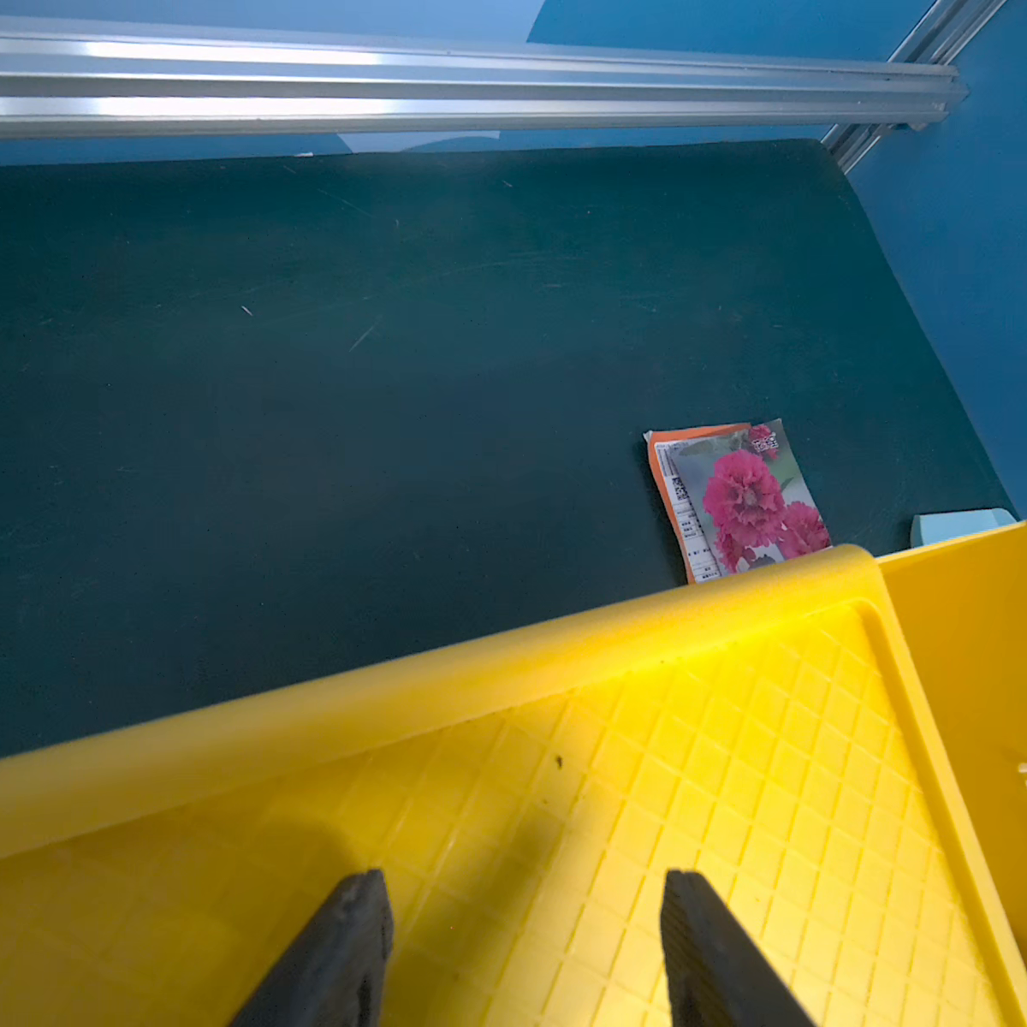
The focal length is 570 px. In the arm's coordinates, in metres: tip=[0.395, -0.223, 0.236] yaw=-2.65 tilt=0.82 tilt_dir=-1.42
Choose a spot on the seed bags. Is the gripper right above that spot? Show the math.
Seed bags: pixel (748, 498)
Going straight down, the gripper lands at: (494, 846)
Gap right in the picture ≈ 0.253 m
Gap up in the picture ≈ 0.168 m
Picture right, in the arm's axes = (cos(yaw), sin(yaw)) = (cos(-2.65), sin(-2.65)) = (-0.882, -0.472)
Picture up, in the arm's axes = (-sin(yaw), cos(yaw)) = (0.472, -0.882)
Move = gap right · picture right + gap up · picture up = 0.253 · (-0.882, -0.472) + 0.168 · (0.472, -0.882) = (-0.144, -0.268) m
New position = tip + move = (0.395, -0.223) + (-0.144, -0.268) = (0.251, -0.491) m
Length of the move = √((-0.144)² + (-0.268)²) = 0.304 m
Lined up (within 0.02 m)? 0.304 ≥ 0.02, so no
